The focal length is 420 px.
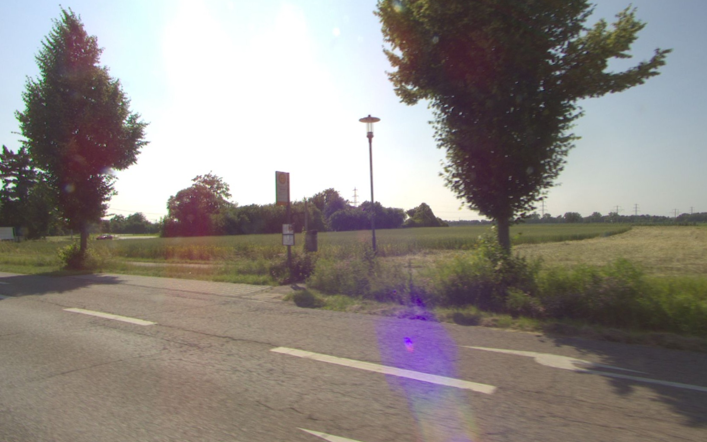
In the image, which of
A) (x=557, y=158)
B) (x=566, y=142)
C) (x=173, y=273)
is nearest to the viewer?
(x=557, y=158)

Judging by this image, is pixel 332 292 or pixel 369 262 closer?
pixel 332 292

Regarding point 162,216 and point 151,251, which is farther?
point 162,216

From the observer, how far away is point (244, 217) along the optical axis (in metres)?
77.3

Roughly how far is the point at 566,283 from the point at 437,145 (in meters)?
4.23

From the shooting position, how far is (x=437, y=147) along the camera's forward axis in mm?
10238

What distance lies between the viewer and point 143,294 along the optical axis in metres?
11.4

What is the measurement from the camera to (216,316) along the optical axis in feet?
27.3

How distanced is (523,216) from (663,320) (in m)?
3.59

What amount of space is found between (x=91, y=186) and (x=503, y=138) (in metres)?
19.7

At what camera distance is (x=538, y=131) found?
882cm

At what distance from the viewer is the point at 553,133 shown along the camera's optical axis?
895 centimetres

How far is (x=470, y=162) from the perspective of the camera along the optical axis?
947cm

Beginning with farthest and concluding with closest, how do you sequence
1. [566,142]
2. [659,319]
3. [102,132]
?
[102,132], [566,142], [659,319]

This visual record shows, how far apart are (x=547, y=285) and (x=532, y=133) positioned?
3514mm

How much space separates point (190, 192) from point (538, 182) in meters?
70.1

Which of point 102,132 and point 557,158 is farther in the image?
point 102,132

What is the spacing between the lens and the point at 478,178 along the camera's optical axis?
887 centimetres

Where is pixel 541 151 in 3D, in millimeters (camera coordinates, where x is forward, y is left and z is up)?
(8607, -3880, 1380)

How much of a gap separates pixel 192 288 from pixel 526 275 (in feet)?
31.1

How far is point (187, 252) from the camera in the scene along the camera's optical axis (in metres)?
25.1

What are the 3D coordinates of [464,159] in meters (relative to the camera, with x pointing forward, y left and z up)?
(8.83, -2.33, 1.25)

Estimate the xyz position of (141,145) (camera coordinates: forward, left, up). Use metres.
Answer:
(21.06, 10.23, 3.49)
